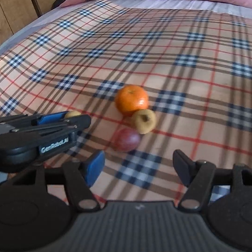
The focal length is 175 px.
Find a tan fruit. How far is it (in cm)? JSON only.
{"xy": [143, 121], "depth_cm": 19.4}
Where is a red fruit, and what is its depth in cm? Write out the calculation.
Location: (127, 140)
Endpoints: (114, 134), (138, 145)
Size in pixels = √((138 - 114)² + (145 - 134)²) = 26 px
Real size ≈ 2.9 cm
Depth = focal length × real size / size in pixels = 175 × 2.9 / 26 = 19.5 cm
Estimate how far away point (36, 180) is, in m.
0.065
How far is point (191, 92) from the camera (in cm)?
23.4
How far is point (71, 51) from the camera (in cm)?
39.3
